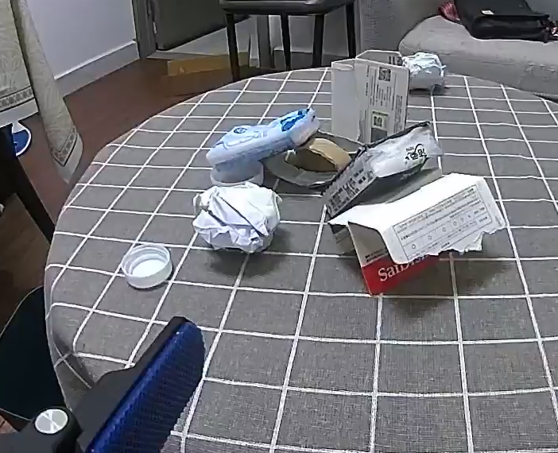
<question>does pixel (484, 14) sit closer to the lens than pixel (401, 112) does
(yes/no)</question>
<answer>No.</answer>
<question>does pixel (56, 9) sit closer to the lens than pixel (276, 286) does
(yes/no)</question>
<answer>No.</answer>
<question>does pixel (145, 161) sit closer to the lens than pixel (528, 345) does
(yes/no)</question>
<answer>No.</answer>
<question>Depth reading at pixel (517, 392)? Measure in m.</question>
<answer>About 0.194 m.</answer>
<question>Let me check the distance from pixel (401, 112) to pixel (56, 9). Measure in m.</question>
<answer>About 2.236 m.</answer>
